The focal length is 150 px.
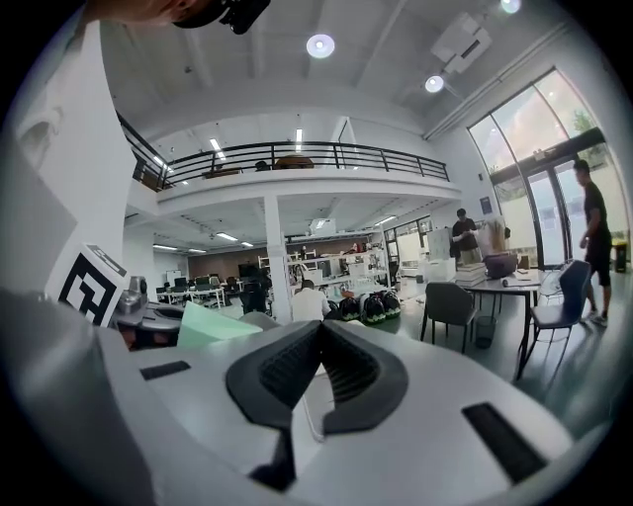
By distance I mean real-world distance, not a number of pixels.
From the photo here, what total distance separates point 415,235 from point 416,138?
3819 millimetres

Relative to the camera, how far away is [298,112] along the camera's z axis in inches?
123.08

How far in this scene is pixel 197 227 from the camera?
362.6 cm

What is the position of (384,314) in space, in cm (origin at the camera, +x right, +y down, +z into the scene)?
(102.1, 105.4, 216.6)

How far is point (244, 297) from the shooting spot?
107.35 inches

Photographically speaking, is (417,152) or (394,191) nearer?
(394,191)

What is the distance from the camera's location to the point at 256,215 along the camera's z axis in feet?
12.989

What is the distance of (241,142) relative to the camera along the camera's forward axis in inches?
187.71

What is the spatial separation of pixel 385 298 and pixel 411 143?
4781mm

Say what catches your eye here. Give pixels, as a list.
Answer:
- cup (213, 325)

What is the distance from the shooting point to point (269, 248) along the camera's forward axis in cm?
241.0

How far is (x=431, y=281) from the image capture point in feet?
4.521

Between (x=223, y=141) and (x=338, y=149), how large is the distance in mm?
4747

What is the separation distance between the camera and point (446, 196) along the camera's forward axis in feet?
10.874

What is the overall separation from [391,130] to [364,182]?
274.2 cm

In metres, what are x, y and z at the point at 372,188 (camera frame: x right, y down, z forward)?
(1.067, -1.250, 2.847)

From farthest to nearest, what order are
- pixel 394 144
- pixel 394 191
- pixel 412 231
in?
pixel 412 231 > pixel 394 144 > pixel 394 191

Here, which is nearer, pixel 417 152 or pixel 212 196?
pixel 212 196
